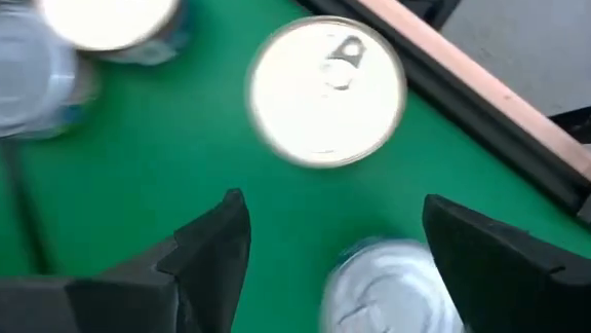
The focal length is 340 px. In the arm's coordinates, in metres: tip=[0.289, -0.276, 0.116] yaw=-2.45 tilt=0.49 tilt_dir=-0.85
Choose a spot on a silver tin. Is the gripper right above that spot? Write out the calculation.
Silver tin: at (112, 4)
Spot straight below the gripper: (326, 200)
Gap right in the picture ≈ -0.129 m
Gap up in the picture ≈ 0.116 m
Picture right, in the arm's axes = (cos(yaw), sin(yaw)) = (cos(-2.45), sin(-2.45)) = (-0.770, -0.638)
Picture up, in the arm's axes = (-sin(yaw), cos(yaw)) = (0.638, -0.770)
Move = gap right × picture right + gap up × picture up = -0.129 × (-0.770, -0.638) + 0.116 × (0.638, -0.770) = (0.173, -0.007) m
Target = tip + move = (0.289, -0.276) + (0.173, -0.007) = (0.462, -0.283) m
Length of the move = √(0.173² + (-0.007)²) = 0.173 m
Lined up (within 0.02 m)? 0.173 ≥ 0.02, so no
